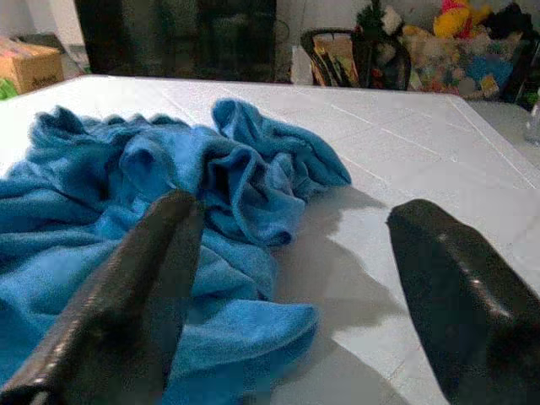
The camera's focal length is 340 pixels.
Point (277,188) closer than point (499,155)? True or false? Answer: true
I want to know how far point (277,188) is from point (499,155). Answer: 34.5 centimeters
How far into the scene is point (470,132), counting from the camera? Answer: 48.9 centimeters
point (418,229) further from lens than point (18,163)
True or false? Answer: false
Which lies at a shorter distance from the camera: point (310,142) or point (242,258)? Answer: point (242,258)
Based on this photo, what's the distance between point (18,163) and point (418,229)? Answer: 22.9 centimeters
